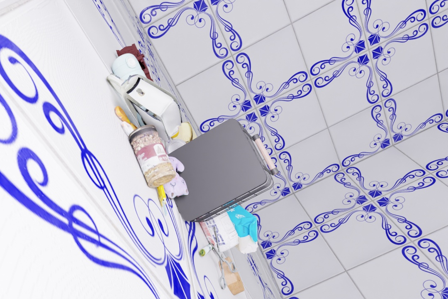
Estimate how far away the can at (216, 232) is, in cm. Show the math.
Opposite edges: (213, 217), (228, 249)
Actual size parallel to the image plane ≈ 9.4 cm
Apparent size = √((228 - 213)² + (249 - 217)²) = 35 px
Focal length ≈ 380 px
Distance from the camera = focal length × actual size / apparent size = 380 × 9.4 / 35 = 102.1 cm
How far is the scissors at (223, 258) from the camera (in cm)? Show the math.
Opposite edges: (212, 228), (227, 284)
Actual size parallel to the image plane ≈ 14.0 cm
Apparent size = √((227 - 212)² + (284 - 228)²) = 58 px
Distance from the camera = focal length × actual size / apparent size = 380 × 14.0 / 58 = 91.7 cm
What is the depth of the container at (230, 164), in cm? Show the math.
Opposite edges: (174, 200), (268, 153)
Actual size parallel to the image plane ≈ 24.6 cm
Apparent size = √((268 - 174)² + (200 - 153)²) = 105 px
Distance from the camera = focal length × actual size / apparent size = 380 × 24.6 / 105 = 89.0 cm
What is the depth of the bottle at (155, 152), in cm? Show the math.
Opposite edges: (138, 128), (163, 184)
Actual size parallel to the image plane ≈ 11.6 cm
Apparent size = √((163 - 138)² + (184 - 128)²) = 61 px
Distance from the camera = focal length × actual size / apparent size = 380 × 11.6 / 61 = 72.3 cm
